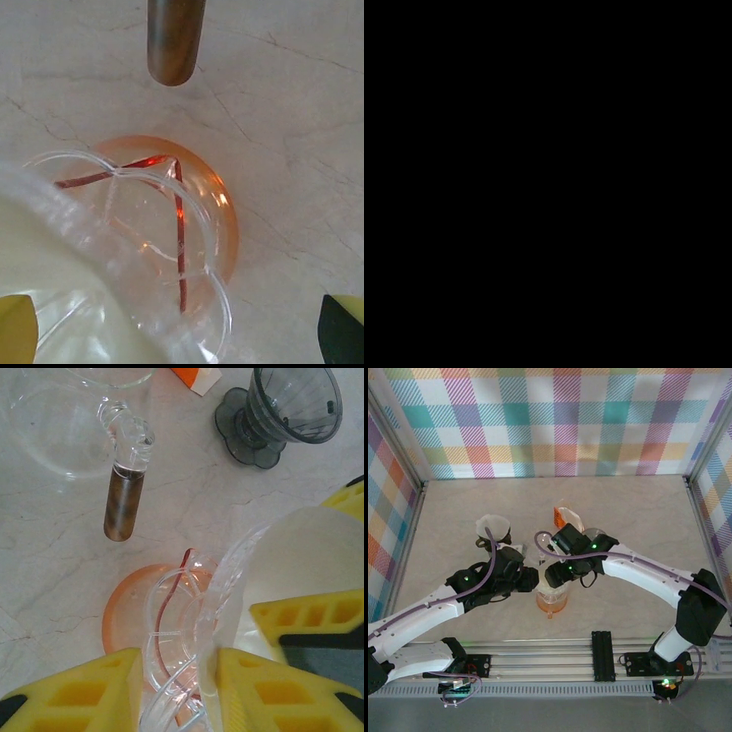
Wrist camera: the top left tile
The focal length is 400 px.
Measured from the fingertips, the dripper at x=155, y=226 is 129 mm away.
